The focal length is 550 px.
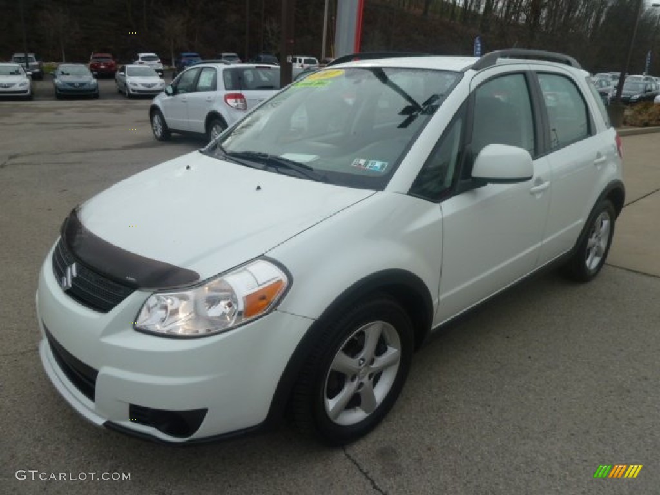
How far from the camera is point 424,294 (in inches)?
100

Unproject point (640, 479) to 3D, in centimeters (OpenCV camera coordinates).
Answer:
(132, 98, 231)

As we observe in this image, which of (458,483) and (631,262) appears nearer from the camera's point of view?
(458,483)

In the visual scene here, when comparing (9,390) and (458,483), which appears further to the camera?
(9,390)

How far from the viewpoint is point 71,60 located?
56906mm

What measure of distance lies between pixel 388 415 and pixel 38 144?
34.3 feet

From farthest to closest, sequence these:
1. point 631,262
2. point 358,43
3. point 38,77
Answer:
point 38,77 > point 358,43 > point 631,262

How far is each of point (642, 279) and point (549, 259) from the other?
1504 millimetres

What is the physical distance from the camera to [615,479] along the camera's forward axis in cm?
231

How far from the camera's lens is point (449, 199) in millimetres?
2650

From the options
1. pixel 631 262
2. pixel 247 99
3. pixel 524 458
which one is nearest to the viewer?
pixel 524 458

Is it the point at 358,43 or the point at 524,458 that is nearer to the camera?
the point at 524,458

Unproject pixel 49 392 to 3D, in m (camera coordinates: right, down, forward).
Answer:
(-1.41, 0.73, 2.76)

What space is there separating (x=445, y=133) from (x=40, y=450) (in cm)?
233

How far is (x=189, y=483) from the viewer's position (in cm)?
222

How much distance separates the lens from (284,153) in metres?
2.96

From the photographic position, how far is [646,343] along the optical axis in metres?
3.50

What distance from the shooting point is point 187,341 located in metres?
1.90

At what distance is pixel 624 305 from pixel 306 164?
9.09 feet

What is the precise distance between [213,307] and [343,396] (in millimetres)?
773

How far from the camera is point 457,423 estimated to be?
2645 millimetres

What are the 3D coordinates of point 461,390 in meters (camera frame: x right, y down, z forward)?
(0.70, 0.76, 2.91)

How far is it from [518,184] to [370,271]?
1.28 m
